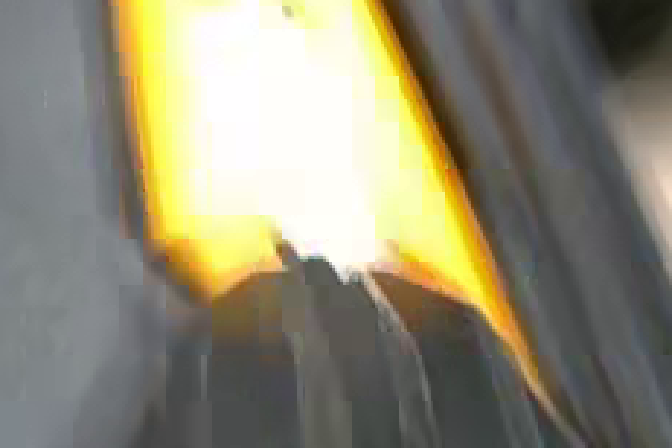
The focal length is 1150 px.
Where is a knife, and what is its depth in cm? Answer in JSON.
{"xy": [257, 106], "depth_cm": 9.8}
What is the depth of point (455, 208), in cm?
9.7
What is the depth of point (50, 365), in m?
0.093
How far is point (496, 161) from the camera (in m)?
0.099
